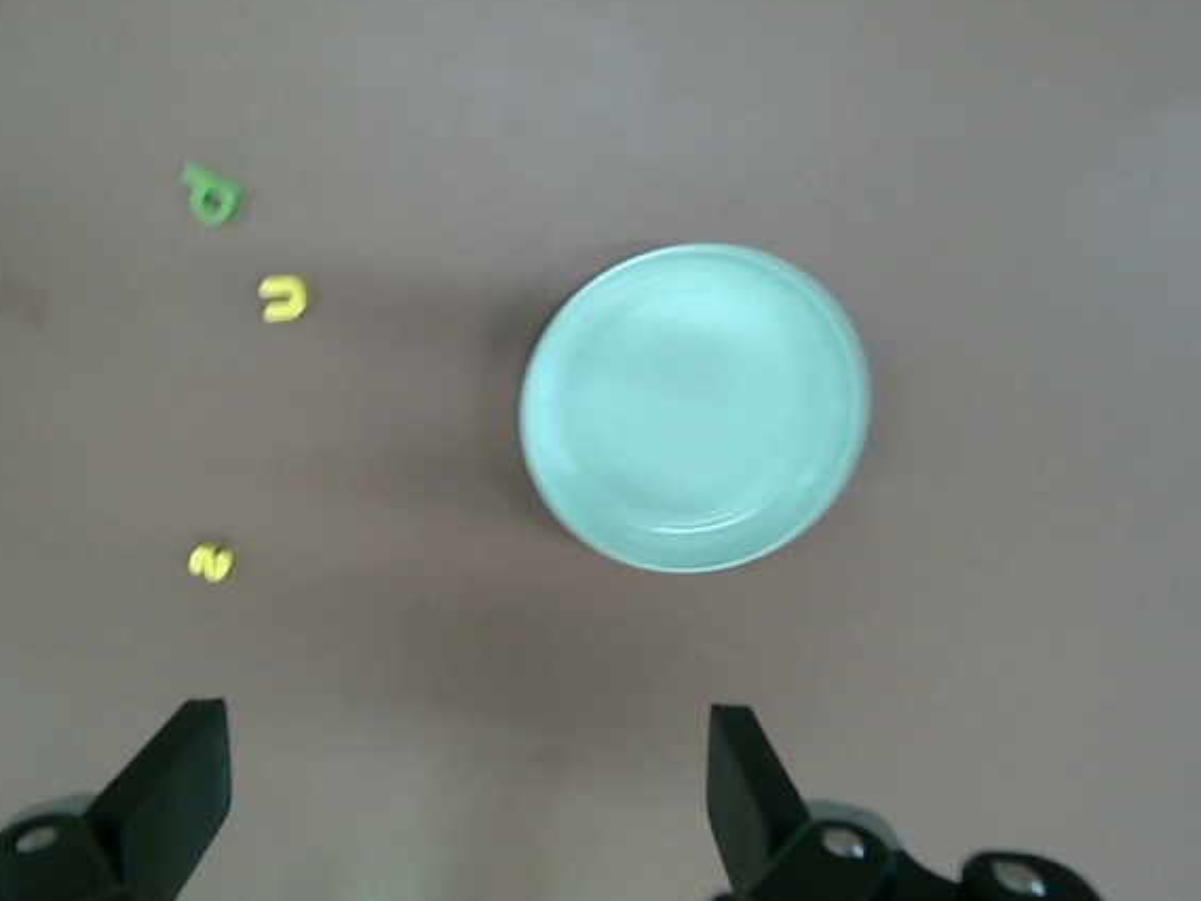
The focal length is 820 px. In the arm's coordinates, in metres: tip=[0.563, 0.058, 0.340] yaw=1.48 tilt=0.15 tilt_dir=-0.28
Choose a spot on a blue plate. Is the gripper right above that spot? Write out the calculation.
Blue plate: at (697, 387)
Spot straight below the gripper: (522, 378)
Error right in the image ≈ 0.105 m
Error up in the image ≈ -0.006 m
Image right, in the arm's axes = (cos(yaw), sin(yaw)) = (cos(1.48), sin(1.48)) = (0.091, 0.996)
Image up, in the arm's axes = (-sin(yaw), cos(yaw)) = (-0.996, 0.091)
Move = error right · image right + error up · image up = 0.105 · (0.091, 0.996) + (-0.006) · (-0.996, 0.091) = (0.016, 0.104) m
New position = tip + move = (0.563, 0.058) + (0.016, 0.104) = (0.579, 0.162) m
Length of the move = √(0.016² + 0.104²) = 0.105 m
Lined up (within 0.02 m)? 0.105 ≥ 0.02, so no
